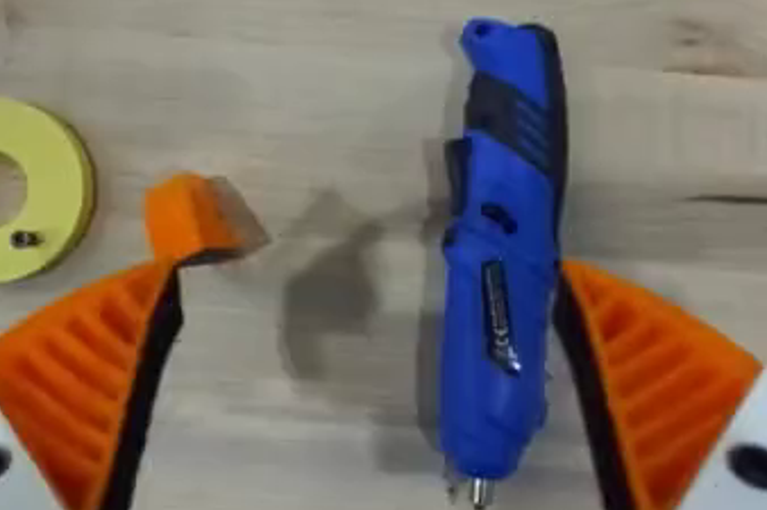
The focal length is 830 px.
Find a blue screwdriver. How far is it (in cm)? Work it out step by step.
Position in the image: (509, 150)
Endpoints: (498, 479), (509, 26)
Size in the image = √((509 - 498)² + (479 - 26)²) = 453 px
True size ≈ 20.1 cm
Depth = focal length × true size / size in the image = 830 × 20.1 / 453 = 36.8 cm
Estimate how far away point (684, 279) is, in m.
0.40
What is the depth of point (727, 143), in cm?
39.8
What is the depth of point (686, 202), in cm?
39.8
